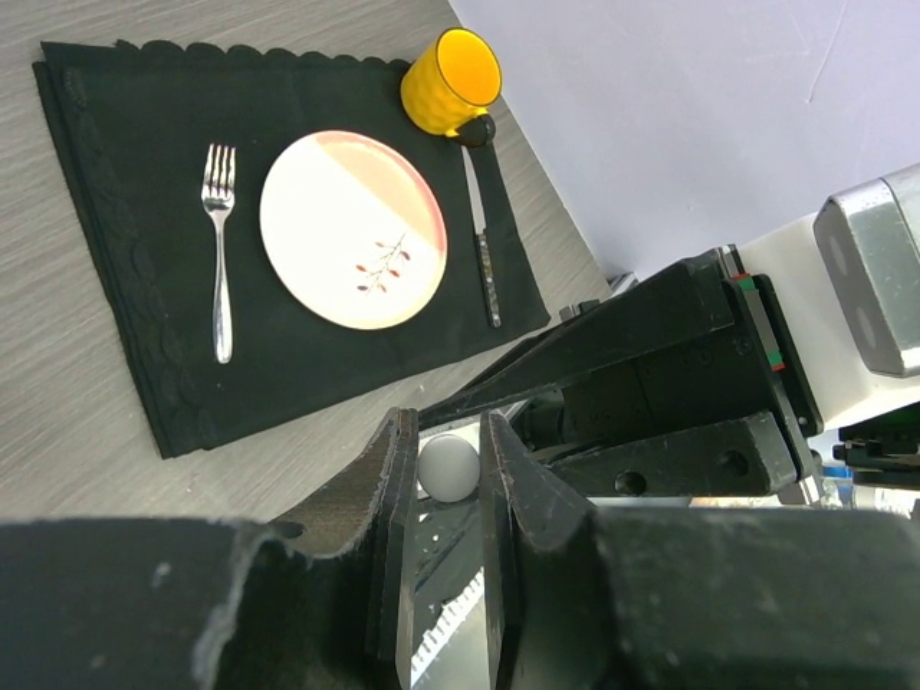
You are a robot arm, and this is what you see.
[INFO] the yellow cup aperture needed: 114 mm
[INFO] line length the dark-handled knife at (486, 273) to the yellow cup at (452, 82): 215 mm
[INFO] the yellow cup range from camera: 605 mm
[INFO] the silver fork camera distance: 518 mm
